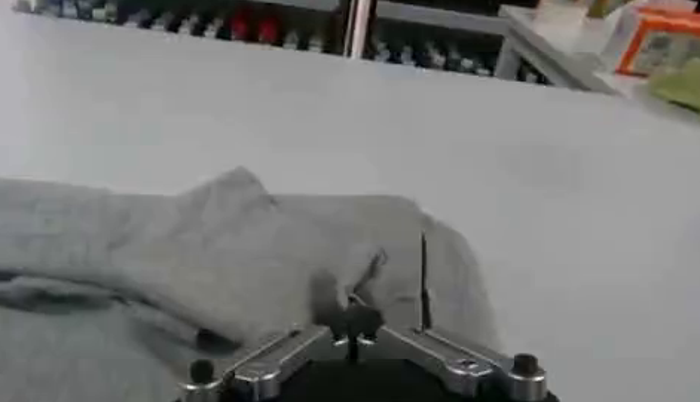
Depth estimate for the point at (406, 269), please.

301 mm

Is the distance from the camera to the point at (553, 160) smaller than the distance from the camera to the point at (500, 199)?

No

From the camera's viewpoint, is the point at (620, 39) closer in than the point at (329, 30)?

Yes

What's the depth to the point at (439, 233)?

338 mm

Along the viewing direction, how far away is the point at (241, 304)?

247 mm

